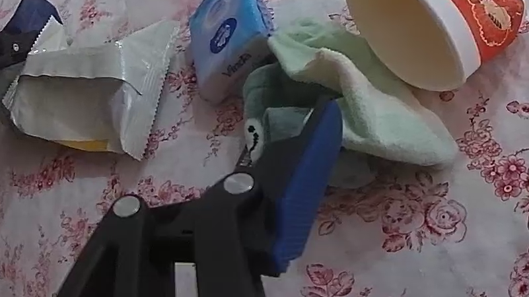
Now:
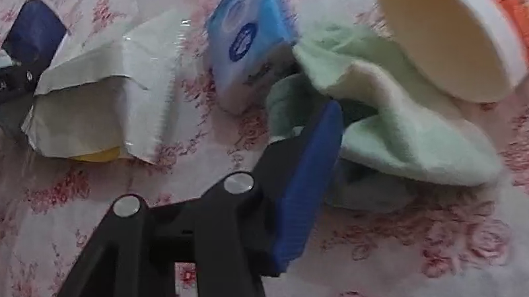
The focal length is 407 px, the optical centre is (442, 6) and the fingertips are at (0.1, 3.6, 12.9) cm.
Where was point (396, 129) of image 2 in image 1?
[357, 109]
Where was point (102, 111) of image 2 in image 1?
[91, 103]
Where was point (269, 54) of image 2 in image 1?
[246, 46]
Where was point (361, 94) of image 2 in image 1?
[327, 79]
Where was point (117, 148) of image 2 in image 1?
[107, 141]
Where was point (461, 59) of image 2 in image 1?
[420, 52]
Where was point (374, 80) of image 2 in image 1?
[339, 67]
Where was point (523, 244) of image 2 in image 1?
[478, 223]
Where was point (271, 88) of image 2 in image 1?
[247, 76]
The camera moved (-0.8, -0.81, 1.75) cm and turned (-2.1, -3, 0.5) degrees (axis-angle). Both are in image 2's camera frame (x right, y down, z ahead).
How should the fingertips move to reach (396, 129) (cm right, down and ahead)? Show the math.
Match in image 1: (357, 109)
Lens distortion: small
Without the rotation = (357, 109) rotated by (2.1, 3, -0.5) degrees = (380, 93)
Disparity in y = 93 - 129 = -36 px
Pixels from centre = 93 - 6 = 87 px
Depth = (focal length * move down - pixels from centre * move ahead) / disparity = (407 * (-0.81) - 87 * 1.75) / (-36) = (-329.67 - 152.25) / (-36) = -481.92 / (-36) = 13.4 cm
Right of the camera ≈ -1.6 cm
Down from the camera ≈ 4.2 cm
From the fingertips = (right, down, depth) - fingertips = (-1.6, 4.2, 13.4) - (0.1, 3.6, 12.9) = (-1.7, 0.6, 0.5) cm
Between the fingers? yes
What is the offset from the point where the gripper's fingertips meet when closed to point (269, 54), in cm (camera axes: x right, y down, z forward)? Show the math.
Match in image 1: (246, 46)
Lens distortion: noticeable, but triangulation still works here
Without the rotation = (246, 46) rotated by (2.1, 3, -0.5) degrees = (272, 32)
Disparity in y = 32 - 54 = -22 px
Pixels from centre = 32 - 6 = 26 px
Depth = (focal length * move down - pixels from centre * move ahead) / disparity = (407 * (-0.81) - 26 * 1.75) / (-22) = (-329.67 - 45.5) / (-22) = -375.17 / (-22) = 17.1 cm
Right of the camera ≈ -7.8 cm
Down from the camera ≈ 2.2 cm
From the fingertips = (right, down, depth) - fingertips = (-7.8, 2.2, 17.1) - (0.1, 3.6, 12.9) = (-7.9, -1.4, 4.2) cm
Between the fingers? no
